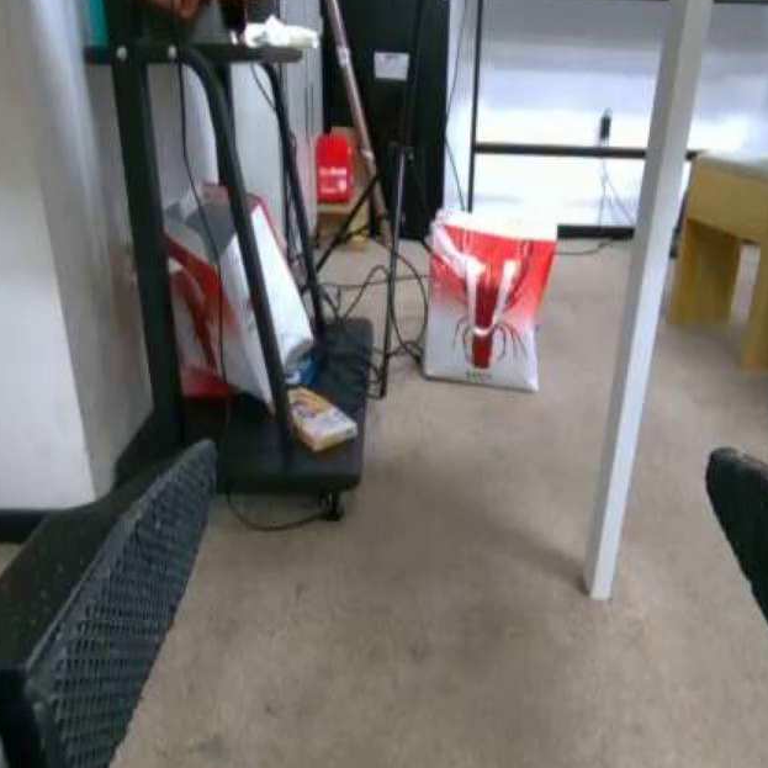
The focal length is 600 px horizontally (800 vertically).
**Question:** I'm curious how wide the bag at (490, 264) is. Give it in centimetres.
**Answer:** 26.5

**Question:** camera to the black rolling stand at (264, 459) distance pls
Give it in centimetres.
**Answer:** 104.2

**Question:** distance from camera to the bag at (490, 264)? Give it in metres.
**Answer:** 1.407

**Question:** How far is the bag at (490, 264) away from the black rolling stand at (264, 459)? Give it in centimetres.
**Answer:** 66.4

